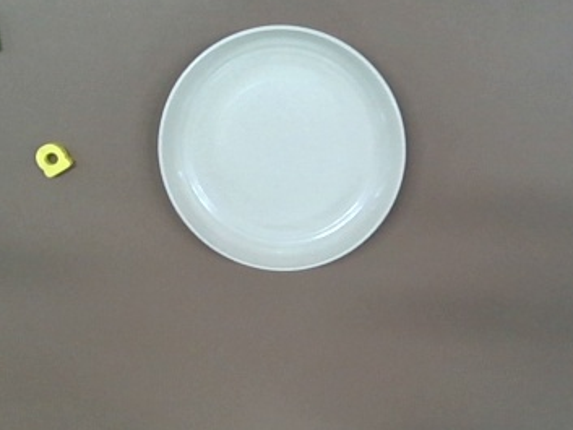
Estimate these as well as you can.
Q: Could you estimate how far the spot at (60,163) is from the camera (centimeters)? Answer in a sentence.
A: The distance between the lens and the spot at (60,163) is 53.8 cm.
Q: Work out how far the spot at (309,260) is from the camera's viewpoint. In centimeters, please. Answer in a sentence.
A: The distance between the lens and the spot at (309,260) is 53.8 cm.
Q: How far off is the spot at (202,10) from whoever took this picture (centimeters)? Answer in a sentence.
A: From the viewpoint of this photo, the spot at (202,10) is 50.7 cm away.
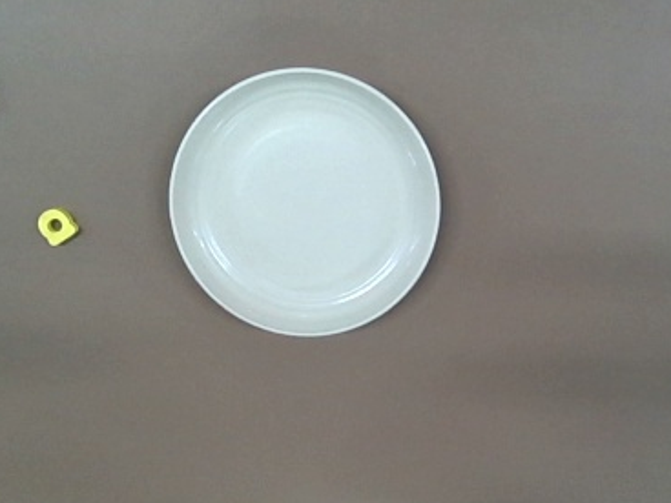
Q: Could you estimate how far the spot at (619,92) is from the camera (centimeters)? Answer in a sentence.
A: The distance between the lens and the spot at (619,92) is 51.9 cm.
Q: Work out how far the spot at (37,117) is from the camera's viewpoint. In centimeters, please. Answer in a sentence.
A: The distance between the lens and the spot at (37,117) is 54.3 cm.
Q: How far off is the spot at (407,359) from whoever took this picture (centimeters)? Answer in a sentence.
A: From the viewpoint of this photo, the spot at (407,359) is 57.3 cm away.
